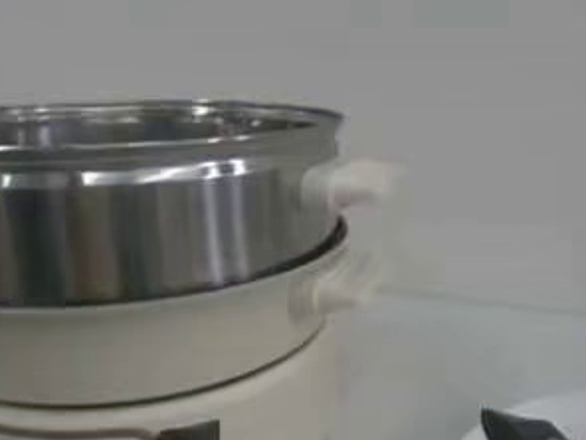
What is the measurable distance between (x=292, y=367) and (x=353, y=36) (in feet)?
1.42

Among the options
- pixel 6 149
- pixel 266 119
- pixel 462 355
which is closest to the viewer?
pixel 6 149

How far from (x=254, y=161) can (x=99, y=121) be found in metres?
0.28

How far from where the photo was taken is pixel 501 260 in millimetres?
684

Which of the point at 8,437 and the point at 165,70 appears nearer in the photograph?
the point at 8,437

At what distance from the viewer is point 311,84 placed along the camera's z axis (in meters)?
0.74

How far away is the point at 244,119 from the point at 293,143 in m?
0.19

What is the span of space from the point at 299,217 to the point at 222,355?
3.38 inches

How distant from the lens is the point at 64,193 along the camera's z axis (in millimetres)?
297

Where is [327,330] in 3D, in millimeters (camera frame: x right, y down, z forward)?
(23, 72, 422)

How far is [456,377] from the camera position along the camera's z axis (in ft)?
1.77

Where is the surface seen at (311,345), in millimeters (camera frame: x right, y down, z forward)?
(12, 77, 397)

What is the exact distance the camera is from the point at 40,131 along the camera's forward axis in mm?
546

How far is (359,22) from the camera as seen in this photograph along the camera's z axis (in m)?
0.70

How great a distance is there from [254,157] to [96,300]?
0.339 feet

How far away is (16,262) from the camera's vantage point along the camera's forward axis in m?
0.30

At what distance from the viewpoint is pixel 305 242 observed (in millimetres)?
372

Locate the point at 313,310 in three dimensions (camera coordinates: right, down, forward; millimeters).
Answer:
(12, 53, 376)

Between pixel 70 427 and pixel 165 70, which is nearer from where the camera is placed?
pixel 70 427

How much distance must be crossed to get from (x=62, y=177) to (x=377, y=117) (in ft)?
1.51

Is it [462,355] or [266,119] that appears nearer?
[266,119]

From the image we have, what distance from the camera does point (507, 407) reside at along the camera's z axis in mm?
491

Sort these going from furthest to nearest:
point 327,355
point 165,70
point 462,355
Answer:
point 165,70 > point 462,355 > point 327,355
